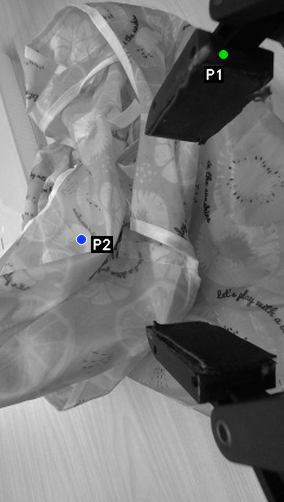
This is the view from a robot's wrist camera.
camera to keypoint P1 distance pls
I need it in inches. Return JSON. {"result_in": 2.6}
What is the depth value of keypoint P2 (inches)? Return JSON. {"result_in": 8.1}
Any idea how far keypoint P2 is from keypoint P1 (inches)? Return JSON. {"result_in": 6.4}
